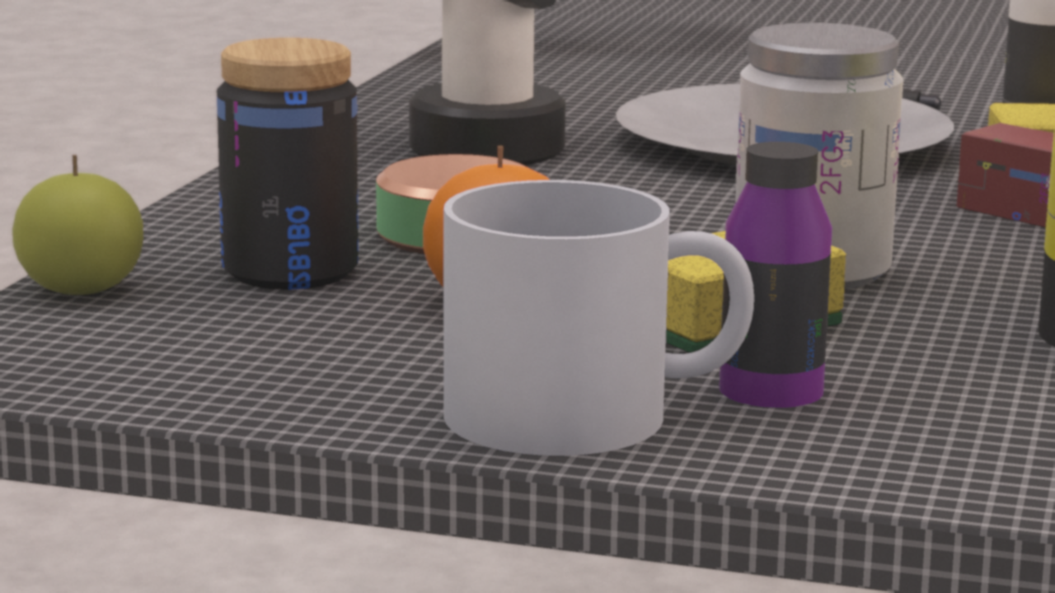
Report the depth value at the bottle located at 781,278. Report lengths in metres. The z-distance from the camera to the bottle located at 781,278 is 0.95 m.
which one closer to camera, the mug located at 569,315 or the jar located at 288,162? Between the mug located at 569,315 and the jar located at 288,162, the one closer to the camera is the mug.
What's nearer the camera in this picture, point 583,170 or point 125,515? From the camera's viewpoint, the closer of point 583,170 and point 125,515 is point 583,170.
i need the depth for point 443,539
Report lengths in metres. Along the camera's viewing axis, point 443,539 is 2.55 m out.
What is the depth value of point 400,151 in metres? Relative to the camera, point 400,151 sits at a depth of 1.39 m.
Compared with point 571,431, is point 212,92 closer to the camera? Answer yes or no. No.
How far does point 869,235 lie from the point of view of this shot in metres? The distance between the camera and point 869,235 comes out to 1.12 m.
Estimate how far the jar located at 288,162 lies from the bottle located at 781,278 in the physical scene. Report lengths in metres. The jar located at 288,162 lies at a distance from the bottle located at 781,278 of about 0.27 m.
